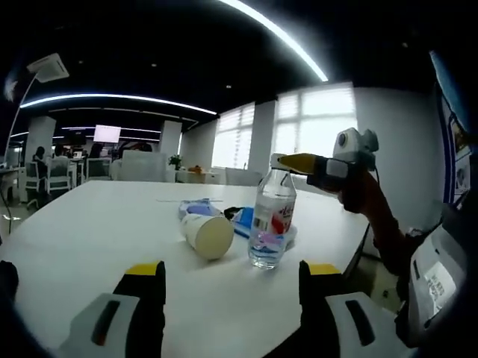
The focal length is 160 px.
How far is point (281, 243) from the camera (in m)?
0.220
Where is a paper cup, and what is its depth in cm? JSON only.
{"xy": [210, 234], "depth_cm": 23.8}
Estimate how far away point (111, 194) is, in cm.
54.5
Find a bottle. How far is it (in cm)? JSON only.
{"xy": [276, 190], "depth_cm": 21.5}
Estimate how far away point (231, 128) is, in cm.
417.0
